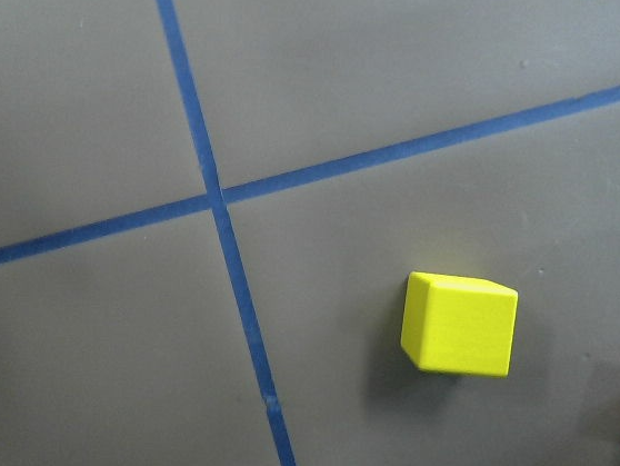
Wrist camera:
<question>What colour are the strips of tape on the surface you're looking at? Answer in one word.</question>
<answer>Blue</answer>
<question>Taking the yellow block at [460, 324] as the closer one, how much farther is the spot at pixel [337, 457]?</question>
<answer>Around 2.0 inches deeper.</answer>
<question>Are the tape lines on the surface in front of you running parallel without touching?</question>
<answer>No, they cross each other.</answer>
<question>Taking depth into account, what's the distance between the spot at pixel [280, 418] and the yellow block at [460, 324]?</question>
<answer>Looks like 5.2 inches.</answer>
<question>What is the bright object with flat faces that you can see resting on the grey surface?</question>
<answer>It is a toy-like block shaped roughly like a cube.</answer>
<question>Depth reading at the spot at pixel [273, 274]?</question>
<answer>Approximately 12.9 inches.</answer>
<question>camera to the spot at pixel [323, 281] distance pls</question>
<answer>That's 12.9 inches.</answer>
